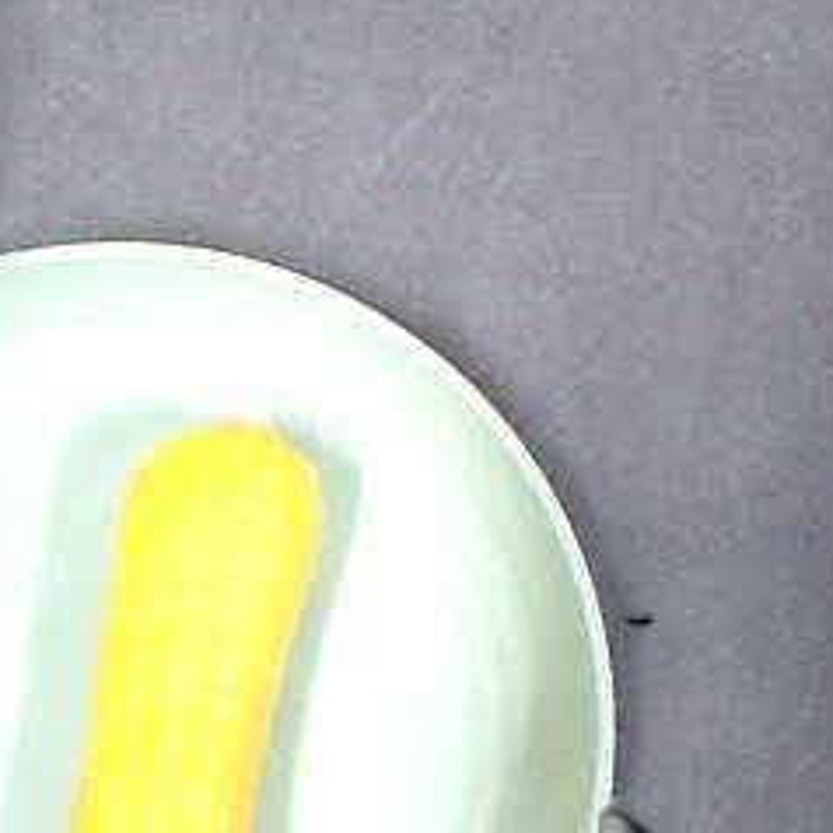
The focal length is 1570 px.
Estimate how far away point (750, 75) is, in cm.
36.9
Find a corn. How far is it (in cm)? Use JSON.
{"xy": [222, 509], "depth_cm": 29.8}
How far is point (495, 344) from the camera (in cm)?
35.0
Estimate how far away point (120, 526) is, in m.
0.304
